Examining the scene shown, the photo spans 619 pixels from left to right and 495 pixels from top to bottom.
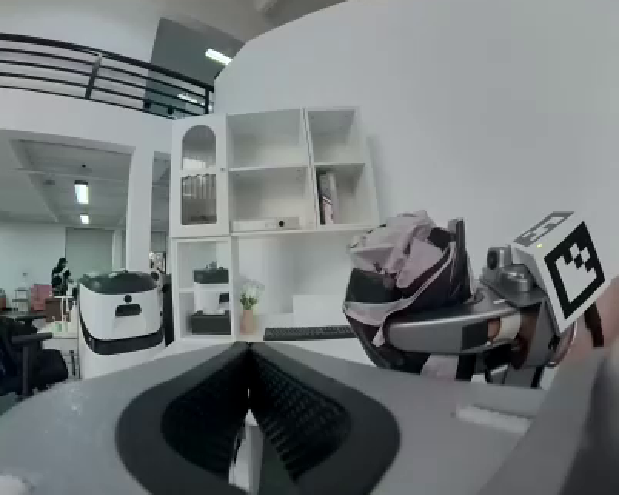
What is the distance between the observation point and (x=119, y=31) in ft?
5.282

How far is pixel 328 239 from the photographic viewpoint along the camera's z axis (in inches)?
58.97

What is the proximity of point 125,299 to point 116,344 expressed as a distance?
29.2 cm

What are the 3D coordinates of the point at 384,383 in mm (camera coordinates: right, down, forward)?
(28, 47, 78)

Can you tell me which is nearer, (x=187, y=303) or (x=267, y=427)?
(x=267, y=427)

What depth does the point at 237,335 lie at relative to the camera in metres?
1.074

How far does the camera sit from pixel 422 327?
187mm

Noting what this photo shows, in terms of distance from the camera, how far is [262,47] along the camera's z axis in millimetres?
1921

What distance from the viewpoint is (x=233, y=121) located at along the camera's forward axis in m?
1.076

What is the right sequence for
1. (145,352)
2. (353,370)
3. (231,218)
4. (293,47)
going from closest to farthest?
(353,370), (231,218), (145,352), (293,47)

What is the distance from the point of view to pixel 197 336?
1.016 m

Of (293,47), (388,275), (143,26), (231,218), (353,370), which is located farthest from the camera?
(143,26)

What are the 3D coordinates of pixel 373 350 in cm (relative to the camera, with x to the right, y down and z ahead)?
(6.2, 9.5, 21.4)

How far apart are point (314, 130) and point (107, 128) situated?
6.732ft

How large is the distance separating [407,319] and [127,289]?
1.557 m

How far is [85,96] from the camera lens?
1.406m

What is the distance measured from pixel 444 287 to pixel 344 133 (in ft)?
4.274

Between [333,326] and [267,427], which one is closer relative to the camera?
[267,427]

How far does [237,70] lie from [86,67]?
1810 millimetres

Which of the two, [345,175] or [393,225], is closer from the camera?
[393,225]

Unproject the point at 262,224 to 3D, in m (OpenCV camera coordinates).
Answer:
(-0.211, -0.106, 1.044)

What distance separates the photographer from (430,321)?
18.6 centimetres

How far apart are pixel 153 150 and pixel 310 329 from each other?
7.532 feet
